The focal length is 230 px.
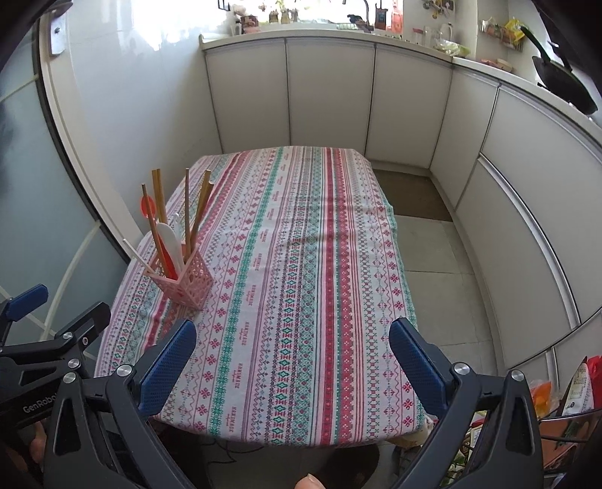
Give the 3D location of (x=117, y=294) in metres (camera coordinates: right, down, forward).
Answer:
(-0.385, 0.089, 0.392)

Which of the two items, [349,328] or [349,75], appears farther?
[349,75]

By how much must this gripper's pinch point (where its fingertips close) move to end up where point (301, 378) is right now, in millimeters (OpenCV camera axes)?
(9, 148, 178)

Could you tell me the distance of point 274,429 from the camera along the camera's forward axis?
25.7cm

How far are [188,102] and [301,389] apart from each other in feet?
3.577

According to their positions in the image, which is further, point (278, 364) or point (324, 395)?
point (278, 364)

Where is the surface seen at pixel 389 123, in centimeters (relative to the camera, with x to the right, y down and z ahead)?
(48.3, -66.2, 96.1)

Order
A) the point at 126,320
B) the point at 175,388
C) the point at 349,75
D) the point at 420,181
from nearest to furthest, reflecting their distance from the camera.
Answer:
the point at 175,388 < the point at 126,320 < the point at 349,75 < the point at 420,181

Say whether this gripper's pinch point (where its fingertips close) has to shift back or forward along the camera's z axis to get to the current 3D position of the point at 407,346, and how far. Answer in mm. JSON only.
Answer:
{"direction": "back", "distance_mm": 42}

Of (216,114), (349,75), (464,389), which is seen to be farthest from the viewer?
(216,114)

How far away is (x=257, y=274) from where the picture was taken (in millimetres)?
426

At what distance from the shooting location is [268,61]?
0.789 m

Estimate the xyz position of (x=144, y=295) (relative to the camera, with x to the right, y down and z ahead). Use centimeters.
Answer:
(-30.5, 8.5, 39.4)

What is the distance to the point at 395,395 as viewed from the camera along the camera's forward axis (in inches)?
10.86

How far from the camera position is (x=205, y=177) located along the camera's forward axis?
0.293 metres

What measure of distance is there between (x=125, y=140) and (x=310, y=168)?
0.585m

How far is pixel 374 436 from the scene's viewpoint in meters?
0.241

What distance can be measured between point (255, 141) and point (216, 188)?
0.686m

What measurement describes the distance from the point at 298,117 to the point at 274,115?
0.404 ft

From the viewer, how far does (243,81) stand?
874 millimetres

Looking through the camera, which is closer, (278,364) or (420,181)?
(278,364)

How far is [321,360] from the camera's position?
1.060ft

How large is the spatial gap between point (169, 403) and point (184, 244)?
0.264 meters

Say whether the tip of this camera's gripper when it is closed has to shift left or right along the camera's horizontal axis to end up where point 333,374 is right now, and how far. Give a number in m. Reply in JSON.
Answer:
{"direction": "right", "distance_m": 0.058}

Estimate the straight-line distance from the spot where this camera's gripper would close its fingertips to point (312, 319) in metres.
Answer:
0.249

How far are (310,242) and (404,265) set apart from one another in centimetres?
51.7

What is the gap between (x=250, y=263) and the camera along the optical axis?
1.443 ft
